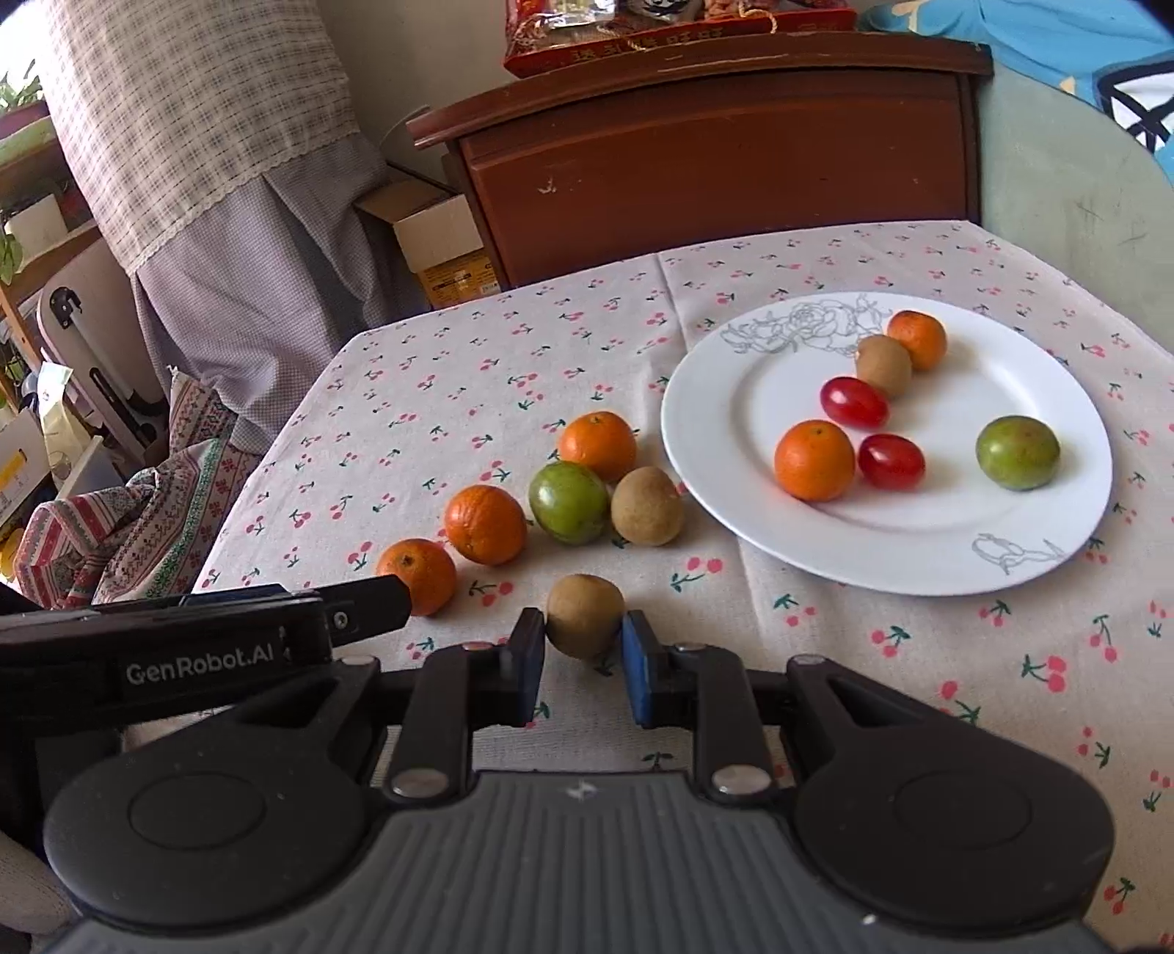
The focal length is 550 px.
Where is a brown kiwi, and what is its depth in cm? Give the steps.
Position in the image: (585, 615)
Endpoints: (569, 657), (595, 576)
Size in pixels = sqrt((595 - 569)^2 + (657 - 576)^2) = 85 px
Physical size ≈ 2.4 cm
Distance from the camera = focal length * physical size / size in pixels = 550 * 2.4 / 85 = 15.5 cm
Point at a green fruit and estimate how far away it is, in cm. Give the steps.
Position in the image: (569, 501)
Endpoints: (565, 544), (571, 462)
Size in pixels = sqrt((571 - 565)^2 + (544 - 462)^2) = 82 px
Physical size ≈ 3.1 cm
Distance from the camera = focal length * physical size / size in pixels = 550 * 3.1 / 82 = 20.8 cm
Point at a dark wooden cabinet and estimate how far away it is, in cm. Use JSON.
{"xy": [720, 147], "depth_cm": 35.6}
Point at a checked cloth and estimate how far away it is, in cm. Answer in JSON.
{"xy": [197, 110], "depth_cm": 36.4}
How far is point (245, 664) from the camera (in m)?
0.092
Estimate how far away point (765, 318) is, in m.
0.270
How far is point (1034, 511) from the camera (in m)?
0.143
